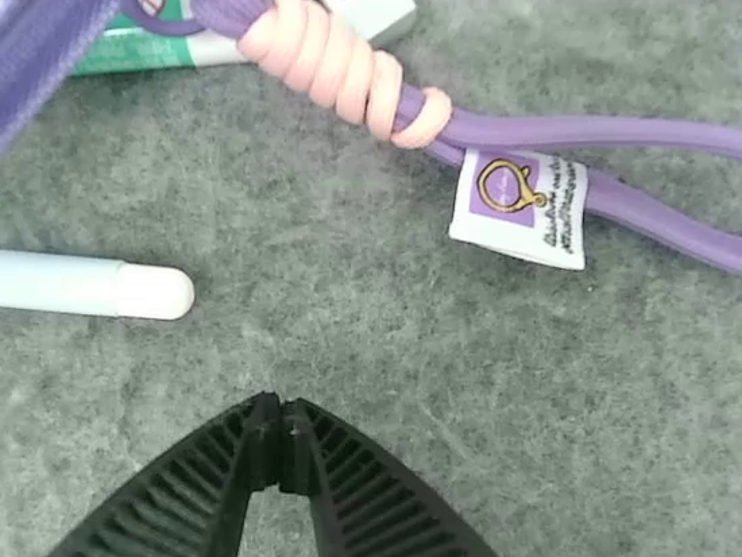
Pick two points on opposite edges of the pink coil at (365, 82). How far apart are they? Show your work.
Physical size ≈ 4.2 cm
Edge pixels: (261, 17), (441, 130)
Size in pixels = √((441 - 261)² + (130 - 17)²) = 213 px
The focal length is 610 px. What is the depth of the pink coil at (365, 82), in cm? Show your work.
Distance = focal length × physical size / size in pixels = 610 × 4.2 / 213 = 12.0 cm
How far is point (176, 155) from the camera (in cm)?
13.9
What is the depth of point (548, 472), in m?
0.137
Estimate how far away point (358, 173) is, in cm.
14.0
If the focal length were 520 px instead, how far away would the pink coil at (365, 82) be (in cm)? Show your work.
Distance = focal length × physical size / size in pixels = 520 × 4.2 / 213 = 10.3 cm
